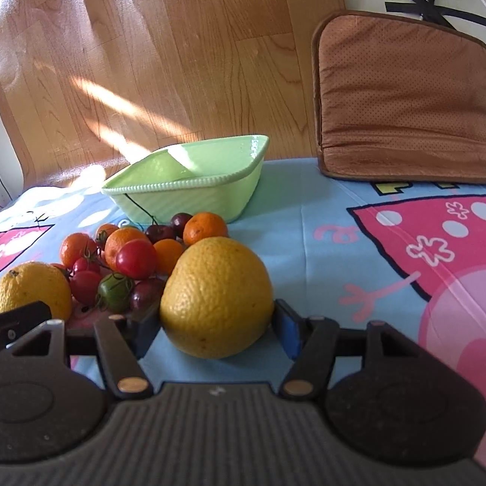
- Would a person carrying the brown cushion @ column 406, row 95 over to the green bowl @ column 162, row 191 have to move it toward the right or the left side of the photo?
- Left
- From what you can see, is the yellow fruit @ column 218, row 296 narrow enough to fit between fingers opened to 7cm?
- Yes
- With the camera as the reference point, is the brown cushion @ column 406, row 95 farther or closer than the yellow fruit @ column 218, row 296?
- Farther
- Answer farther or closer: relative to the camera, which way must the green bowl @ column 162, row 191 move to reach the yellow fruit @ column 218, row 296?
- Closer
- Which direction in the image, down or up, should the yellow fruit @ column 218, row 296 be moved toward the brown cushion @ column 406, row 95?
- Up
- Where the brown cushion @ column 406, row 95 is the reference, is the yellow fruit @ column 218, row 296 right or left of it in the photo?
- Left
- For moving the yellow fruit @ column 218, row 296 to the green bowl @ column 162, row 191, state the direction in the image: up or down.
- Up
